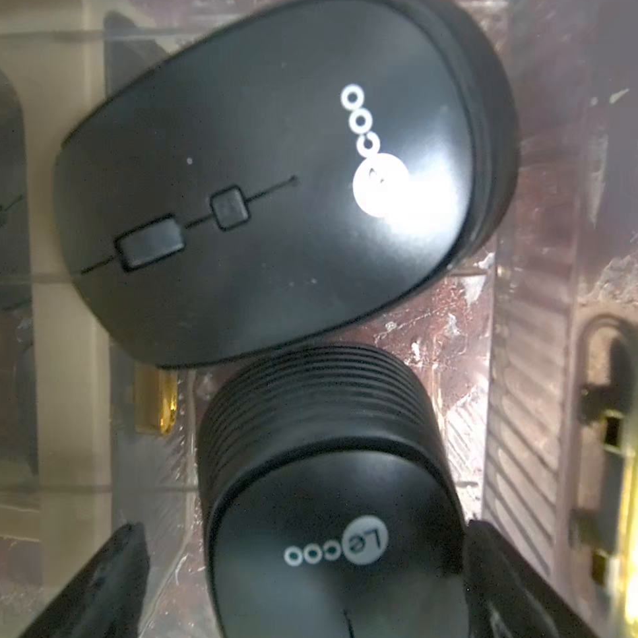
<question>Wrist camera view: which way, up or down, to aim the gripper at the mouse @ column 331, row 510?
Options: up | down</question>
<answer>up</answer>
